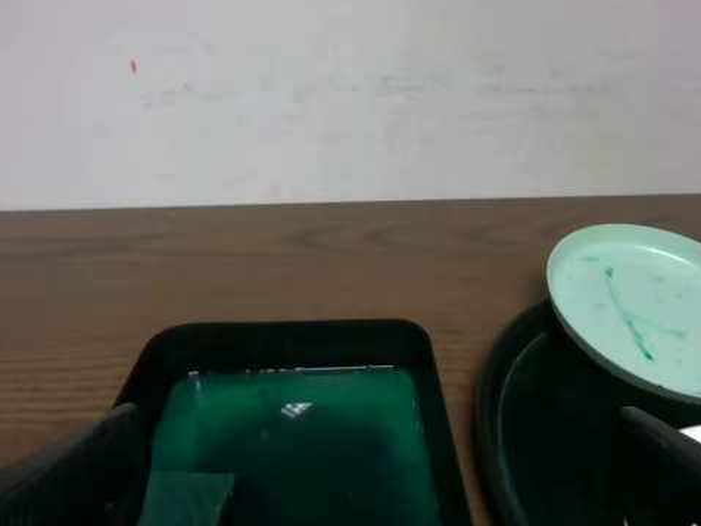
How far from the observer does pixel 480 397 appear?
30.5 centimetres

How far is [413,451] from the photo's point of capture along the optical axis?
285 mm

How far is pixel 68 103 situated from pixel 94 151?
0.181 ft

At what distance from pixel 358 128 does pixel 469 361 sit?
12.85 inches

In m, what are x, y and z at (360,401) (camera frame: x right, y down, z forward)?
(0.007, 0.092, 0.320)

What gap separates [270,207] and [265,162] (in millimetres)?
53

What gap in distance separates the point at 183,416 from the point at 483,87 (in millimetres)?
467

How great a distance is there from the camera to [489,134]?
0.579m

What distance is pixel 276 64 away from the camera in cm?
52.9

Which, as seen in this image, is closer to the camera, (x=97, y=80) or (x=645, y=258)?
(x=645, y=258)

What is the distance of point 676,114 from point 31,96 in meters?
0.759

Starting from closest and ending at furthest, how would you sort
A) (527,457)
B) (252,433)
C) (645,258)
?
(527,457)
(252,433)
(645,258)

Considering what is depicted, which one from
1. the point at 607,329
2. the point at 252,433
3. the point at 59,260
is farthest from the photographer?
the point at 59,260

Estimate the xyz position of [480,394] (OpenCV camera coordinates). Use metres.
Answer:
(0.085, 0.086, 0.307)

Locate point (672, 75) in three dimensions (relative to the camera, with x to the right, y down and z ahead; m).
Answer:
(0.391, -0.227, 0.553)

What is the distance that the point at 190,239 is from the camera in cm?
52.8

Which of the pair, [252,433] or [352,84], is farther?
[352,84]

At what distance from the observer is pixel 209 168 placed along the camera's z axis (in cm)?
58.5

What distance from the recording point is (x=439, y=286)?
443 millimetres

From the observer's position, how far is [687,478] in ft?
0.226

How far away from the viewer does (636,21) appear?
1.709 feet

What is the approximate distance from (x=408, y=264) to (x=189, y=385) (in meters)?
0.236

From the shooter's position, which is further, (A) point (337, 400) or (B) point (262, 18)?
(B) point (262, 18)
